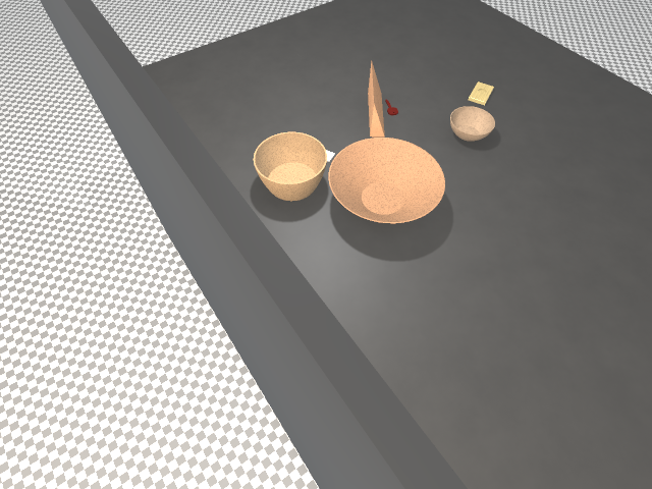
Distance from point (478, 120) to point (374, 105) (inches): 10.2 inches
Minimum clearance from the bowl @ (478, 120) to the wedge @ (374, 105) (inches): 5.7 inches
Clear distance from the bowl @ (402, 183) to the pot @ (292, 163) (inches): 0.3 inches
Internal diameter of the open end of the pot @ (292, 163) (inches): 5.4 inches
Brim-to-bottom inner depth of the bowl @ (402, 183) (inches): 2.4 inches
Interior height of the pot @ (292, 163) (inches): 2.5 inches
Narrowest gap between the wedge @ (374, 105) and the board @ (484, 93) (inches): 8.3 inches
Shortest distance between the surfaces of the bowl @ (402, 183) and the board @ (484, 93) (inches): 11.5 inches
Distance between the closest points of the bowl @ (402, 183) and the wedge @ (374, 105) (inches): 3.0 inches
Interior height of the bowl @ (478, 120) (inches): 1.4 inches
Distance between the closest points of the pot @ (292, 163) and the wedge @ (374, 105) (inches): 5.9 inches
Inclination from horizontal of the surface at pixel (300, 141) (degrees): 79°
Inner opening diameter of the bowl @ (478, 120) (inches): 3.7 inches
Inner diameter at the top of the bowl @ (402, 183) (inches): 8.5 inches
